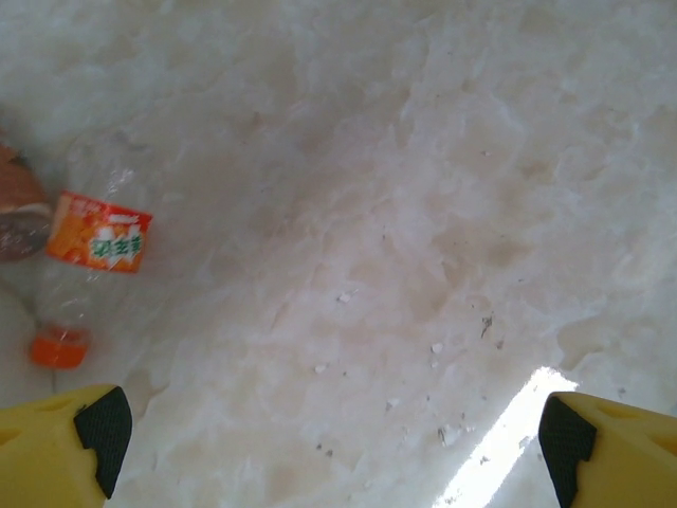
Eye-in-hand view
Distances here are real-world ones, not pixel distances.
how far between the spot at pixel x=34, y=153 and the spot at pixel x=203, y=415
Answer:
~23.9 centimetres
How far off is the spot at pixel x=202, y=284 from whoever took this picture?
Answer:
~29.9 centimetres
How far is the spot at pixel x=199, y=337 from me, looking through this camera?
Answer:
~29.2 centimetres
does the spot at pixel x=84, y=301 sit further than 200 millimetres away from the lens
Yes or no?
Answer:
yes
